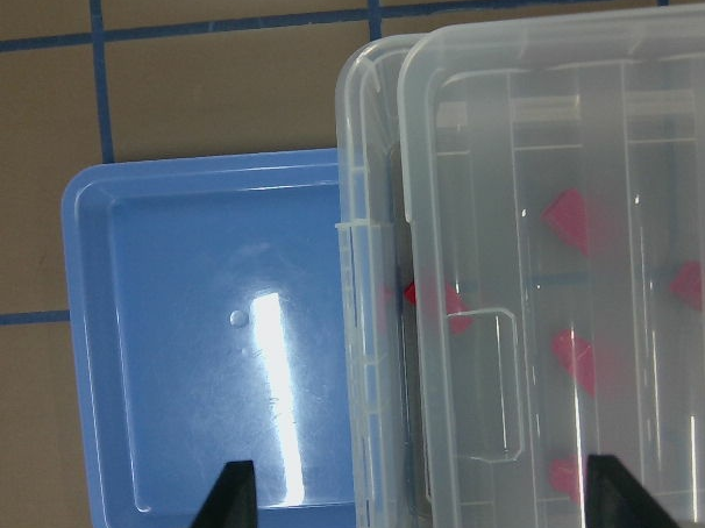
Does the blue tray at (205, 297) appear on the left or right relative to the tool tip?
left
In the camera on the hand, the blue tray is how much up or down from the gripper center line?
up: 0.3 centimeters
